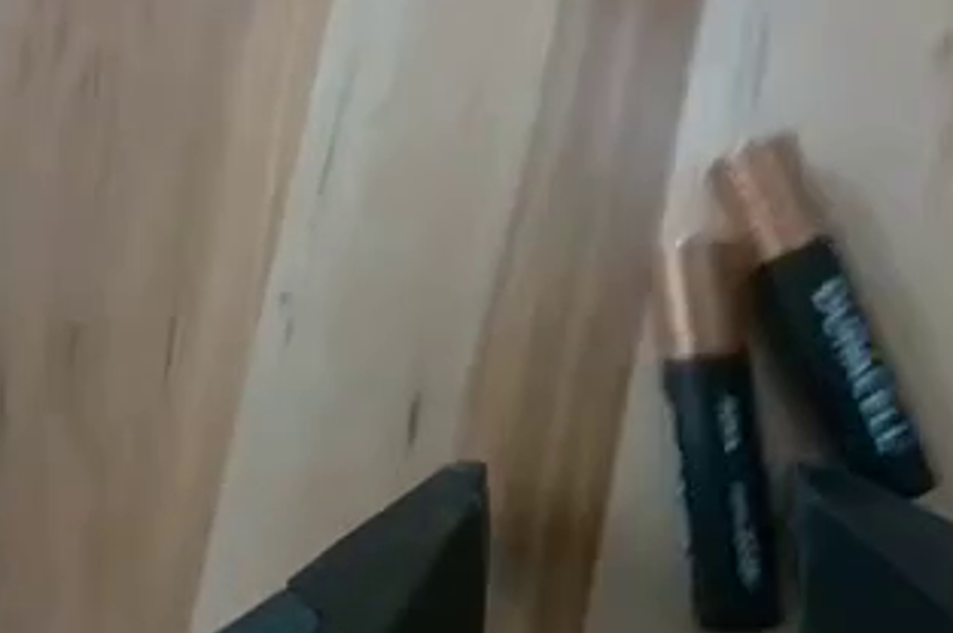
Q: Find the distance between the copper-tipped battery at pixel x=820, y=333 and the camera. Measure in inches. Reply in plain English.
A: The z-distance from the camera to the copper-tipped battery at pixel x=820, y=333 is 4.1 in.
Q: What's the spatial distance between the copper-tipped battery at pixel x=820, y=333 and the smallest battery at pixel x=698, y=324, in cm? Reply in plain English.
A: The straight-line distance between the copper-tipped battery at pixel x=820, y=333 and the smallest battery at pixel x=698, y=324 is 1.3 cm.
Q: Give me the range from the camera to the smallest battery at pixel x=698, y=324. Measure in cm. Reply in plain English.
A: The z-distance from the camera to the smallest battery at pixel x=698, y=324 is 10.8 cm.
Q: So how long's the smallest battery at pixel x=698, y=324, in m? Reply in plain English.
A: From one end to the other, the smallest battery at pixel x=698, y=324 is roughly 0.043 m.
